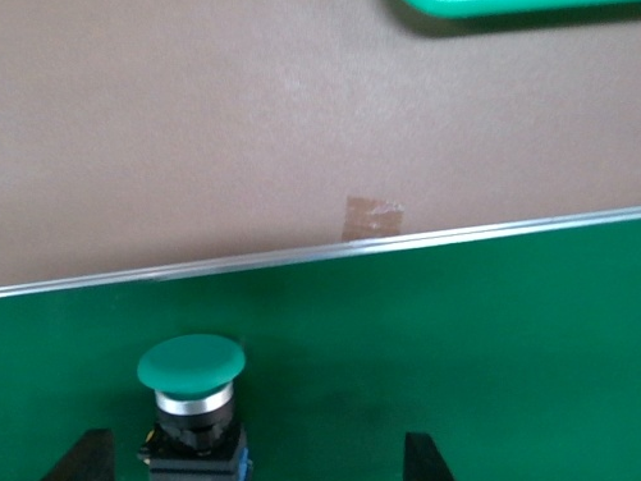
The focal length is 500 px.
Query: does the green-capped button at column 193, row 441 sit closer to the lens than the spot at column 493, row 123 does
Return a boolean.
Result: true
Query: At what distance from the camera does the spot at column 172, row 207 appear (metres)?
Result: approx. 0.257 m
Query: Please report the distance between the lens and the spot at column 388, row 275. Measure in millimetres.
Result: approx. 190 mm
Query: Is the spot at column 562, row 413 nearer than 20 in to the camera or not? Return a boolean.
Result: true
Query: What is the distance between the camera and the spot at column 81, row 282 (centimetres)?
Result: approx. 19.3 cm
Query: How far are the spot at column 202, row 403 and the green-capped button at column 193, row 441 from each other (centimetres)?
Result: approx. 1.5 cm
